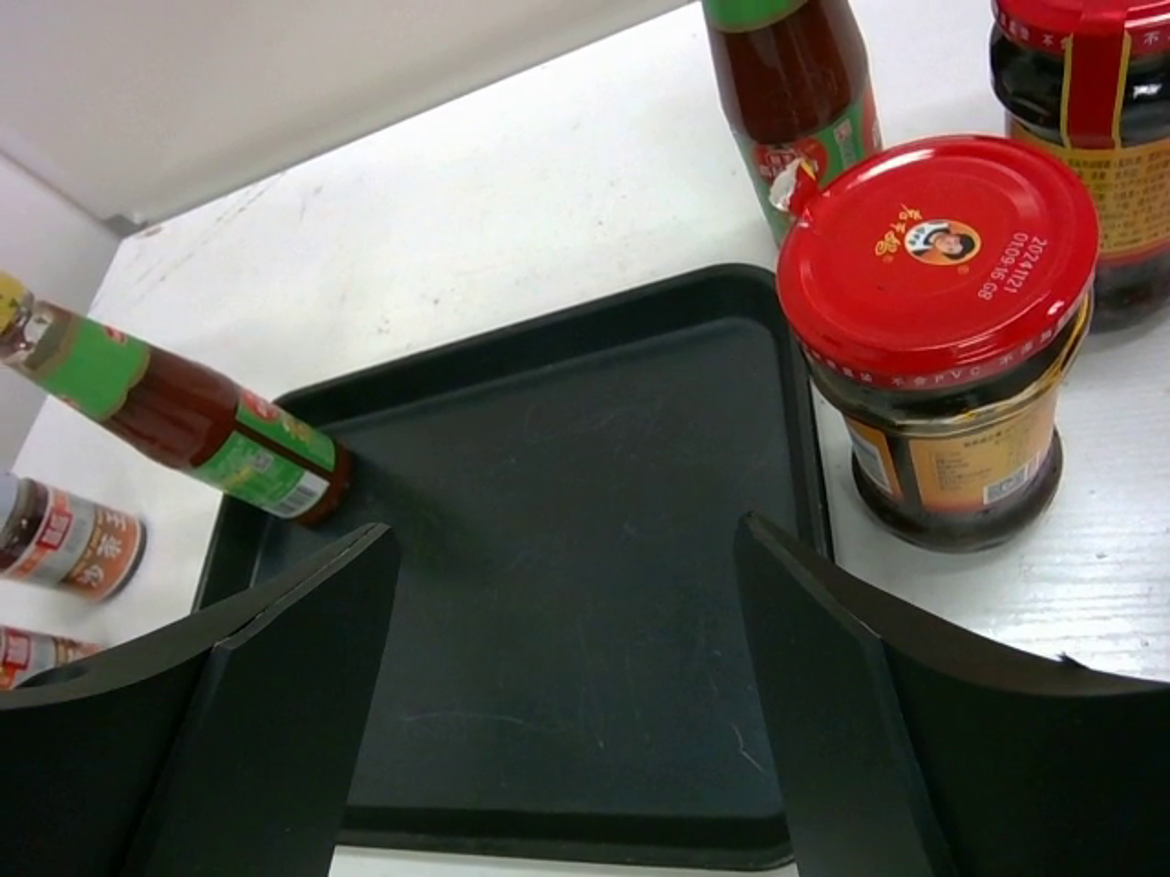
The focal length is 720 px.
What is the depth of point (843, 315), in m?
0.160
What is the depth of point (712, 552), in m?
0.293
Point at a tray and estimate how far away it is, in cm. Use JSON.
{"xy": [562, 464], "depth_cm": 34.8}
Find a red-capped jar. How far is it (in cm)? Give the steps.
Location: (936, 273)
Endpoints: (791, 325), (1073, 354)
Size in the image = sqrt((1073 - 791)^2 + (354 - 325)^2) = 283 px
Physical size ≈ 6.2 cm
Distance from the camera = focal length * physical size / size in the image = 720 * 6.2 / 283 = 15.8 cm
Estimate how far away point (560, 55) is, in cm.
51.4
